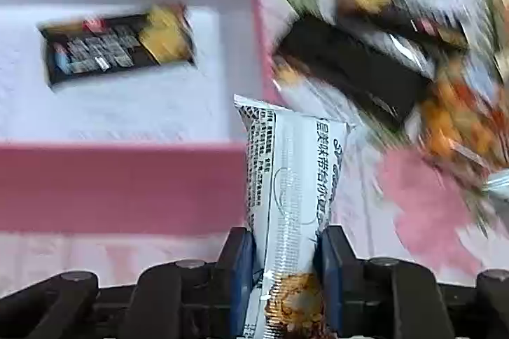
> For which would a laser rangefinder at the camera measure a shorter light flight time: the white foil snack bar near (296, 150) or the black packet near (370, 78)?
the white foil snack bar
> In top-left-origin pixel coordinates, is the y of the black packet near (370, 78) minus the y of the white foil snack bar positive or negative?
negative
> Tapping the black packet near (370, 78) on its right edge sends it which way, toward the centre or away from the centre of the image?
toward the centre
